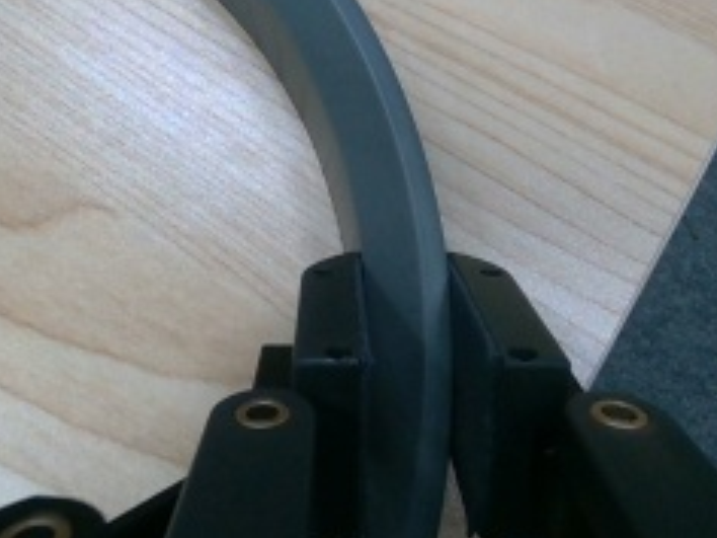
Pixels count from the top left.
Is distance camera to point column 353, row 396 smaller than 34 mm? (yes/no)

no

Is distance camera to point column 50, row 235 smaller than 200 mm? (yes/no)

yes

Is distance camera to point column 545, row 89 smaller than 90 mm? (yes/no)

no

